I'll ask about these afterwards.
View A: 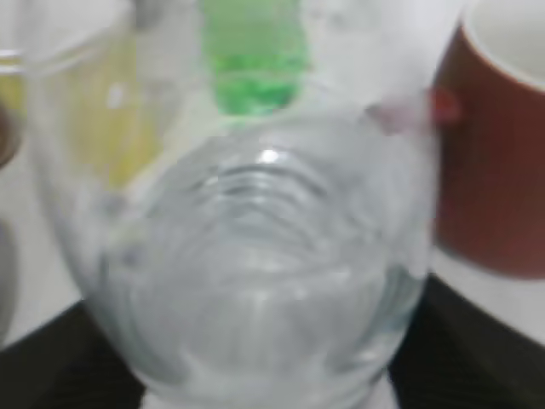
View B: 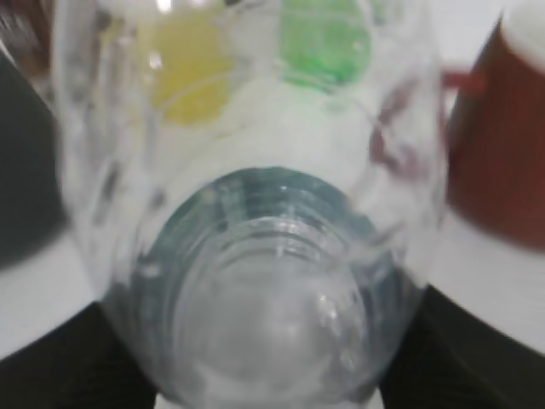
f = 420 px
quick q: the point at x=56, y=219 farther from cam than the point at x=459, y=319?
Yes.
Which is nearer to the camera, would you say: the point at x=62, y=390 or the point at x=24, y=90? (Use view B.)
The point at x=62, y=390.
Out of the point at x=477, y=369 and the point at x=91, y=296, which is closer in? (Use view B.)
The point at x=477, y=369.
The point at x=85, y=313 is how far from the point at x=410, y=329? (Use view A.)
0.065 meters.
